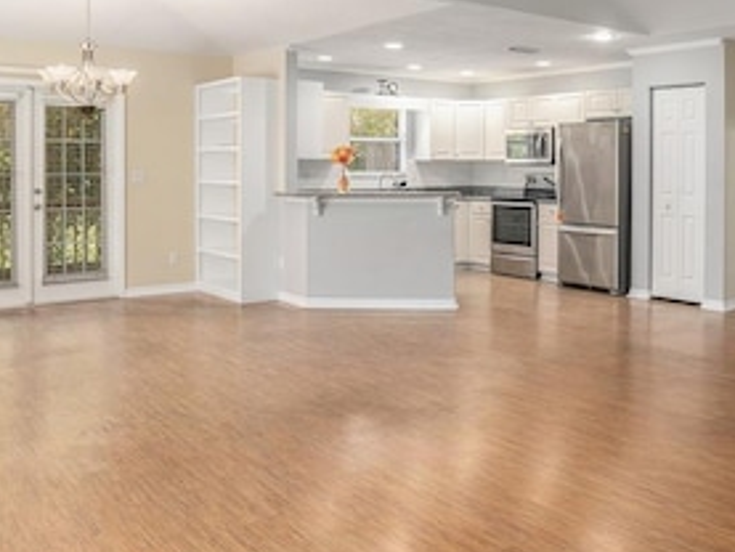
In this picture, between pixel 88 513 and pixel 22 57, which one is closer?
pixel 88 513

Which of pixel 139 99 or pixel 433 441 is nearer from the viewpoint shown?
pixel 433 441

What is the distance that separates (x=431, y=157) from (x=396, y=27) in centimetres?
414

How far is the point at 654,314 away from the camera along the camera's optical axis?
736 centimetres

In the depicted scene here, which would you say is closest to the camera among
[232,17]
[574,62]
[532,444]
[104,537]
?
[104,537]

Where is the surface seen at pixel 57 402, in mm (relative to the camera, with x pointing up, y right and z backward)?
(-687, -1731, -5211)

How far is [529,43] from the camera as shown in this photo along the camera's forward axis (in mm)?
7661

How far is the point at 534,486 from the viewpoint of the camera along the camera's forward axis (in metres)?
3.59

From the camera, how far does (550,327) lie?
6889 millimetres

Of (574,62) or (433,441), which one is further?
(574,62)

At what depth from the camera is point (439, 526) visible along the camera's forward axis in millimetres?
3277

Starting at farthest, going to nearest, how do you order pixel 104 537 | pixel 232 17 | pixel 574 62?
pixel 574 62, pixel 232 17, pixel 104 537

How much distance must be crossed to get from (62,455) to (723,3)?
5.37 meters

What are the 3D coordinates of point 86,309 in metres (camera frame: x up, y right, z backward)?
(-0.26, -2.55, -8.31)

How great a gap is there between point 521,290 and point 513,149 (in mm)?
2376

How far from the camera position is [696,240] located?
7585 mm

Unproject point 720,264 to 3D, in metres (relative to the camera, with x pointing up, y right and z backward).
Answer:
(0.10, 3.30, -7.35)

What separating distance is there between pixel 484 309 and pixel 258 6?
343 centimetres

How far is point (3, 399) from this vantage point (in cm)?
531

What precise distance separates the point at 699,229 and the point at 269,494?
5397 mm

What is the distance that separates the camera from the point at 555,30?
690 centimetres

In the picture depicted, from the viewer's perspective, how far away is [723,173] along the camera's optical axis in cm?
723

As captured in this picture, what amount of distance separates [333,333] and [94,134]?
3630mm
